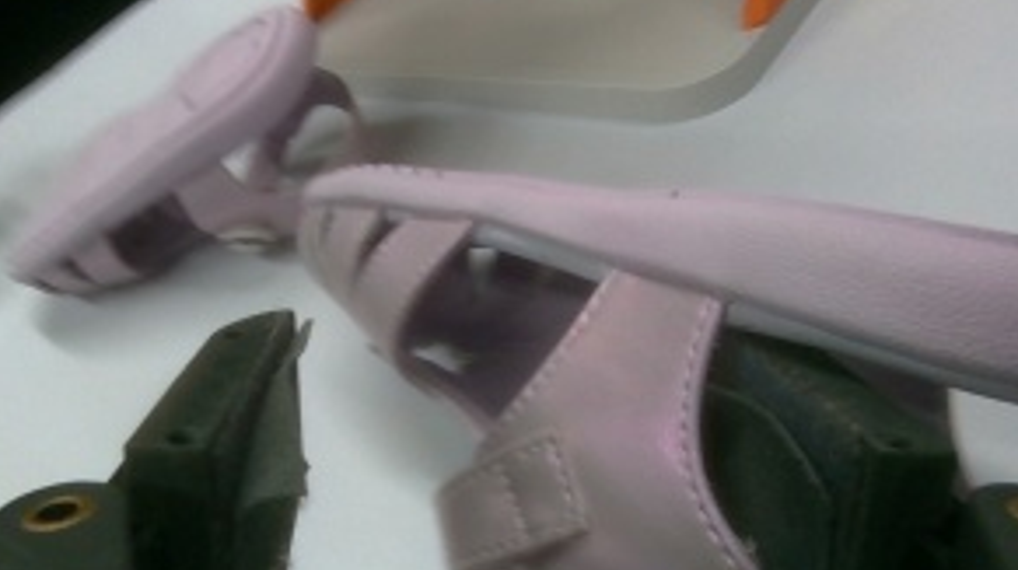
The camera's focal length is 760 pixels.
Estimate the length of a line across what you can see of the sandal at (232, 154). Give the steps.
True span ≈ 13.7 cm
Edges: (54, 290), (336, 77)
Span in the image = √((336 − 54)² + (290 − 77)²) = 353 px
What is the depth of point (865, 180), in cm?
18.8
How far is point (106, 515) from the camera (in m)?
0.066
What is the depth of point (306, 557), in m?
0.186
